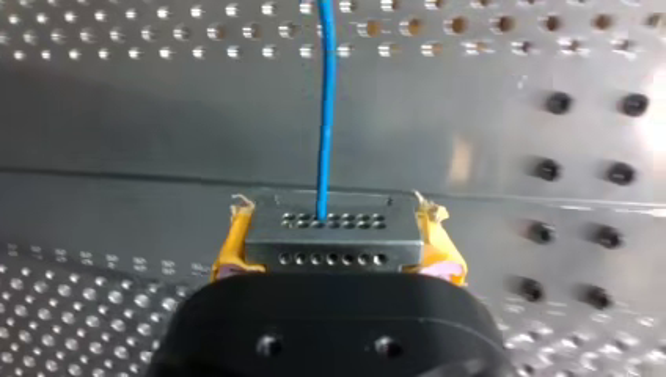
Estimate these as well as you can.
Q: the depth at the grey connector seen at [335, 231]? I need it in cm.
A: Approximately 11.4 centimetres.
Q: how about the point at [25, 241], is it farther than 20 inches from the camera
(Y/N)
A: N
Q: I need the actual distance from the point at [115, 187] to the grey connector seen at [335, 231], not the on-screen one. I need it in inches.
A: Straight line: 8.7 inches.
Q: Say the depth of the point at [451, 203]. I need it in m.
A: Close to 0.236 metres.
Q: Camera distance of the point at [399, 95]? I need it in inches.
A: Maybe 9.1 inches.
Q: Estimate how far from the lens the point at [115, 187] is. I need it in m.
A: Around 0.288 metres.
